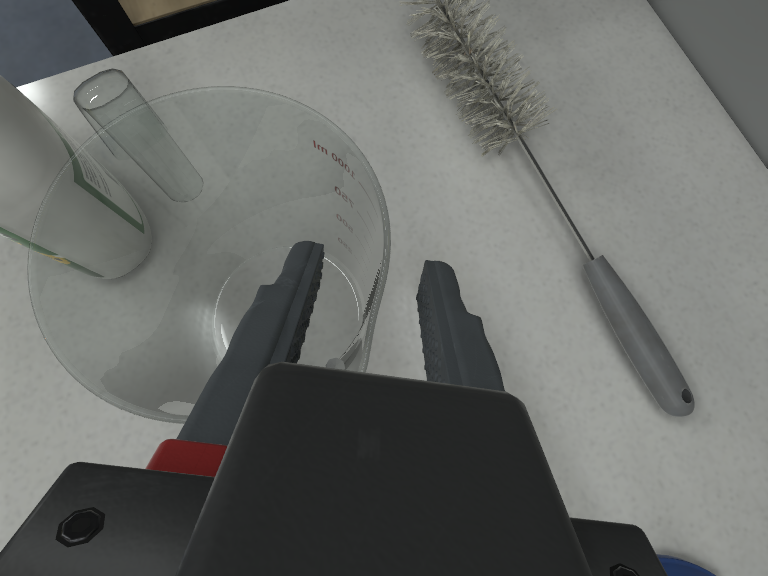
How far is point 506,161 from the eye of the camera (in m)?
0.323

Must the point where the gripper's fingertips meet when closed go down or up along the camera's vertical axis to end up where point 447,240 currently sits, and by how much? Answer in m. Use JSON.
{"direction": "up", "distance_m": 0.027}

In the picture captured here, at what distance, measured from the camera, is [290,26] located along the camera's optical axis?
34.7 cm

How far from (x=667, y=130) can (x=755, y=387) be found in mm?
191

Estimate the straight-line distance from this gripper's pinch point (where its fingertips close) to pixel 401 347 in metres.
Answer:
0.127

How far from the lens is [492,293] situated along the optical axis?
29.8 cm

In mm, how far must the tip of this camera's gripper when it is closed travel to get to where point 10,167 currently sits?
159

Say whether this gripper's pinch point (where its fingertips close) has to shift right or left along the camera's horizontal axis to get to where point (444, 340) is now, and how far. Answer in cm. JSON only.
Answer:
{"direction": "right", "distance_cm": 2.1}

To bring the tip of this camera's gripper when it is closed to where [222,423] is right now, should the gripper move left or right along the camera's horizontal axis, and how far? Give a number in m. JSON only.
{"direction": "left", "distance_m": 0.025}

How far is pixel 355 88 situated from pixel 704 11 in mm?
263

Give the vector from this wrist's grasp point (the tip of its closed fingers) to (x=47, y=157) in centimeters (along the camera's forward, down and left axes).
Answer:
(3.2, -5.3, 14.8)

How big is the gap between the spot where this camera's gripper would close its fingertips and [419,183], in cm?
16.6

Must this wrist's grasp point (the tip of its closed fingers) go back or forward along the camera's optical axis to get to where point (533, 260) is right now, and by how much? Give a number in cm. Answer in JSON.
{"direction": "forward", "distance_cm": 13.6}

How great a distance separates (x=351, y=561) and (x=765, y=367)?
0.363 m

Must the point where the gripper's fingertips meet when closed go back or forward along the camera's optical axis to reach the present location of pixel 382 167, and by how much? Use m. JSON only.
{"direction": "forward", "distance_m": 0.150}

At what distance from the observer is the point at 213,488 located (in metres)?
0.036

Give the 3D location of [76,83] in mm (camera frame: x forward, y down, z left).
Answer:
(329, -152, 228)

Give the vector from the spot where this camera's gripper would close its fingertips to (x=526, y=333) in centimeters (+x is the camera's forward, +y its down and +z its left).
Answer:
(12.3, 3.6, -9.8)

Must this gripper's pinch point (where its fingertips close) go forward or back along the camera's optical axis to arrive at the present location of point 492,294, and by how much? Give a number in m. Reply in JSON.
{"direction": "forward", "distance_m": 0.129}

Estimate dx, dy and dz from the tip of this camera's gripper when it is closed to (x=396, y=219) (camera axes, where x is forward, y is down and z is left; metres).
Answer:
(0.141, -0.041, -0.013)
